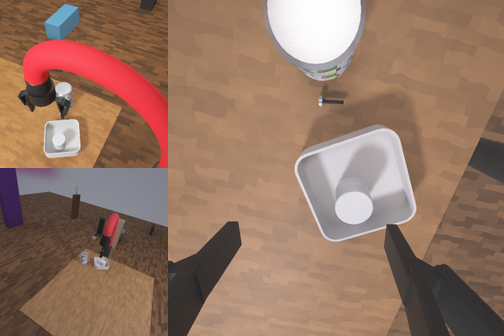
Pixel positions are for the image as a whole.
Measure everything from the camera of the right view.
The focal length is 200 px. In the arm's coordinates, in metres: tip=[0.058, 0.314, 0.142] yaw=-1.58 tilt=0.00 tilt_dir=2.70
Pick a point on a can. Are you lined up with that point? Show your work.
Can: pixel (316, 34)
Spot straight below the gripper: (324, 167)
Offset right in the image ~ -0.001 m
Offset up in the image ~ 0.139 m
Image right, in the arm's axes = (cos(yaw), sin(yaw)) = (cos(-1.58), sin(-1.58)) = (-0.009, -1.000)
Image up, in the arm's axes = (-sin(yaw), cos(yaw)) = (1.000, -0.009)
Move = offset right * image right + offset up * image up = -0.001 * (-0.009, -1.000) + 0.139 * (1.000, -0.009) = (0.139, 0.000) m
Goal = tip + move = (0.058, 0.314) + (0.139, 0.000) = (0.197, 0.314) m
Length of the move = sqrt(0.139**2 + 0.000**2) = 0.139 m
Lined up (within 0.02 m)? 0.139 >= 0.02, so no
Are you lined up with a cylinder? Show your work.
Cylinder: pixel (352, 201)
Spot straight below the gripper: (324, 167)
Offset right in the image ~ 0.039 m
Offset up in the image ~ -0.029 m
Image right, in the arm's axes = (cos(yaw), sin(yaw)) = (cos(-1.58), sin(-1.58)) = (-0.009, -1.000)
Image up, in the arm's axes = (-sin(yaw), cos(yaw)) = (1.000, -0.009)
Move = offset right * image right + offset up * image up = 0.039 * (-0.009, -1.000) + (-0.029) * (1.000, -0.009) = (-0.029, -0.039) m
Goal = tip + move = (0.058, 0.314) + (-0.029, -0.039) = (0.029, 0.275) m
Length of the move = sqrt((-0.029)**2 + (-0.039)**2) = 0.049 m
Lined up (within 0.02 m)? 0.049 >= 0.02, so no
